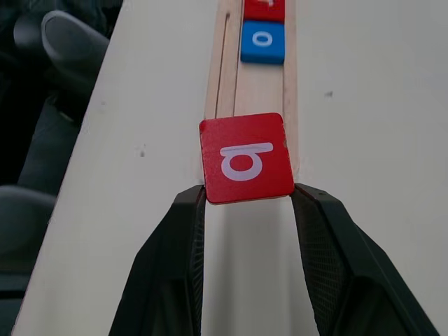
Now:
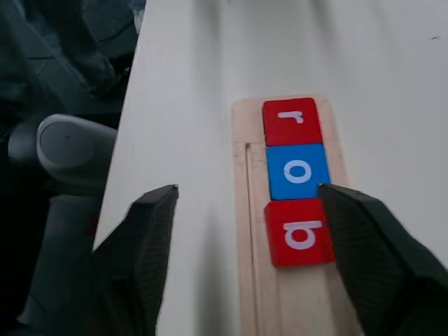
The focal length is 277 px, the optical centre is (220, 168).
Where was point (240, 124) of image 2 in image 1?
[224, 0]
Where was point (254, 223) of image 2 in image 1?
[226, 64]
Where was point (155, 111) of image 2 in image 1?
out of view
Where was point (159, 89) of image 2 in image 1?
out of view
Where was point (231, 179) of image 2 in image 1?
[213, 39]
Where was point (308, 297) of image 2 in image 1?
[258, 106]
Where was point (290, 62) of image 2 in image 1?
out of view
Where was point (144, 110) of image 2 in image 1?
out of view
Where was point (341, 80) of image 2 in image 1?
out of view
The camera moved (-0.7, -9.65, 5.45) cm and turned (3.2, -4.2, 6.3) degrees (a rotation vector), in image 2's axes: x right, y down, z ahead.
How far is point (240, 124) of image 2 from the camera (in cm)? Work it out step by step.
In image 1: (224, 0)
Lens distortion: small
Corrected for the turn = (224, 0) rotated by (-3.2, 4.2, -6.3) degrees = (227, 20)
Shift in y = 20 - 124 = -104 px
Pixels from centre = 20 - 168 = -148 px
Depth = (focal length * move down - pixels from centre * move ahead) / shift = (277 * (-9.65) - (-148) * 5.45) / (-104) = (-2673.05 - (-806.6)) / (-104) = -1866.45 / (-104) = 17.9 cm
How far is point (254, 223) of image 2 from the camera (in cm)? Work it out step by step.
In image 1: (226, 64)
Lens distortion: small
Corrected for the turn = (226, 64) rotated by (-3.2, 4.2, -6.3) degrees = (236, 80)
Shift in y = 80 - 223 = -143 px
Pixels from centre = 80 - 168 = -88 px
Depth = (focal length * move down - pixels from centre * move ahead) / shift = (277 * (-9.65) - (-88) * 5.45) / (-143) = (-2673.05 - (-479.6)) / (-143) = -2193.45 / (-143) = 15.3 cm
